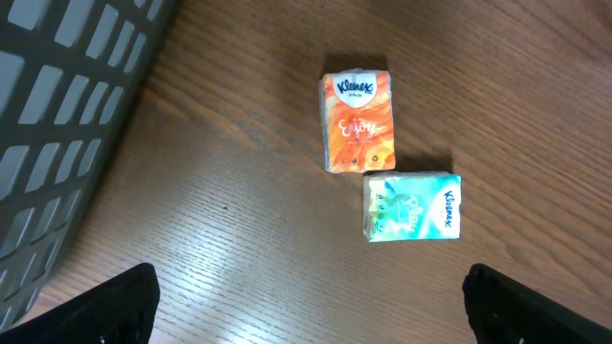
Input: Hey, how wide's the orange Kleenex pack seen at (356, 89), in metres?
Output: 0.054
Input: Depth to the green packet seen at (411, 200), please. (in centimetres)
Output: 23.6
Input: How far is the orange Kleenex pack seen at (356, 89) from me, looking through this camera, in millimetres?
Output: 229
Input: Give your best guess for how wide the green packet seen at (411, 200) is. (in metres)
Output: 0.051
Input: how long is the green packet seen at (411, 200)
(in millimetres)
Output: 74
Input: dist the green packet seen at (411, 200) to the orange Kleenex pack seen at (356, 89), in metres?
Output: 0.093
